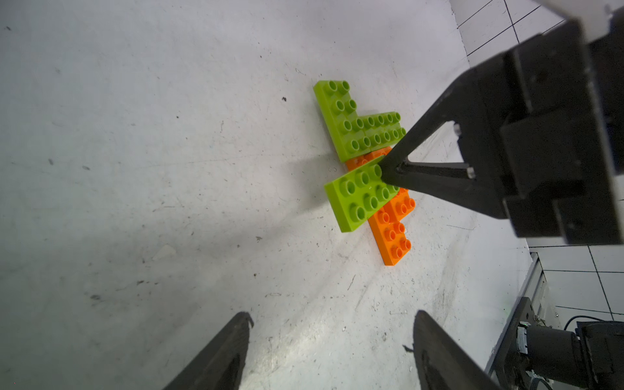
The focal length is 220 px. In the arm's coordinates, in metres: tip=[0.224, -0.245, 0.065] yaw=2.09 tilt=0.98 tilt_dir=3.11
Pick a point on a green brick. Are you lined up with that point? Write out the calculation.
Green brick: at (358, 194)
Spot straight below the gripper: (271, 306)
Error right in the picture ≈ 0.037 m
Error up in the picture ≈ 0.063 m
Picture right, in the arm's axes = (cos(yaw), sin(yaw)) = (cos(2.09), sin(2.09)) = (-0.496, 0.868)
Picture up, in the arm's axes = (-sin(yaw), cos(yaw)) = (-0.868, -0.496)
Move = error right × picture right + error up × picture up = 0.037 × (-0.496, 0.868) + 0.063 × (-0.868, -0.496) = (-0.073, 0.001) m
Target = tip + move = (0.224, -0.245) + (-0.073, 0.001) = (0.151, -0.244) m
Distance to move = √((-0.073)² + 0.001²) = 0.073 m
Lined up (within 0.02 m)? 0.073 ≥ 0.02, so no
